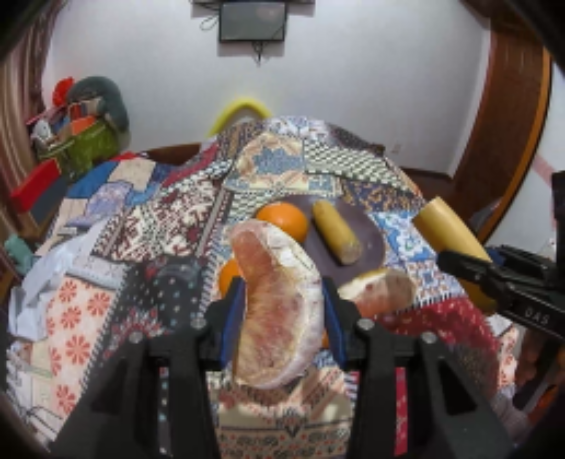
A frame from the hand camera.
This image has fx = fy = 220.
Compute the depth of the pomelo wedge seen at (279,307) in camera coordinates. Around 103 millimetres
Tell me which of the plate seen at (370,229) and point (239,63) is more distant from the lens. Point (239,63)
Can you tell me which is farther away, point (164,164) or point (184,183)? Point (164,164)
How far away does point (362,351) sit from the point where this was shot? Around 65 millimetres
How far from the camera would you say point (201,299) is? Around 213 millimetres
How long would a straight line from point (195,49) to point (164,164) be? Around 841 millimetres
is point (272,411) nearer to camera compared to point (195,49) Yep
